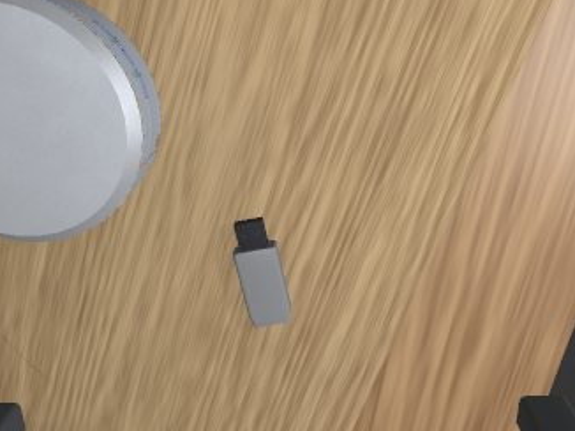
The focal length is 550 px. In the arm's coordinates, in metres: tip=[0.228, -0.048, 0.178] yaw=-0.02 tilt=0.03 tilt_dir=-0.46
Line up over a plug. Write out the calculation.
Plug: pixel (261, 274)
Going straight down, the gripper lands at: (286, 206)
Offset right in the picture ≈ -0.011 m
Offset up in the picture ≈ -0.028 m
Picture right, in the arm's axes = (cos(yaw), sin(yaw)) = (cos(-0.02), sin(-0.02)) = (1.000, -0.020)
Picture up, in the arm's axes = (-sin(yaw), cos(yaw)) = (0.020, 1.000)
Move = offset right * picture right + offset up * picture up = -0.011 * (1.000, -0.020) + (-0.028) * (0.020, 1.000) = (-0.012, -0.028) m
New position = tip + move = (0.228, -0.048) + (-0.012, -0.028) = (0.216, -0.076) m
Distance to move = sqrt((-0.012)^2 + (-0.028)^2) = 0.030 m
Lined up to begin with (within 0.02 m)? 0.030 >= 0.02, so no
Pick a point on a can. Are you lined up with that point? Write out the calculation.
Can: pixel (18, 110)
Going straight down, the gripper lands at: (286, 206)
Offset right in the picture ≈ -0.084 m
Offset up in the picture ≈ 0.047 m
Picture right, in the arm's axes = (cos(yaw), sin(yaw)) = (cos(-0.02), sin(-0.02)) = (1.000, -0.020)
Picture up, in the arm's axes = (-sin(yaw), cos(yaw)) = (0.020, 1.000)
Move = offset right * picture right + offset up * picture up = -0.084 * (1.000, -0.020) + 0.047 * (0.020, 1.000) = (-0.083, 0.049) m
New position = tip + move = (0.228, -0.048) + (-0.083, 0.049) = (0.145, 0.001) m
Distance to move = sqrt((-0.083)^2 + 0.049^2) = 0.096 m
Lined up (within 0.02 m)? 0.096 >= 0.02, so no
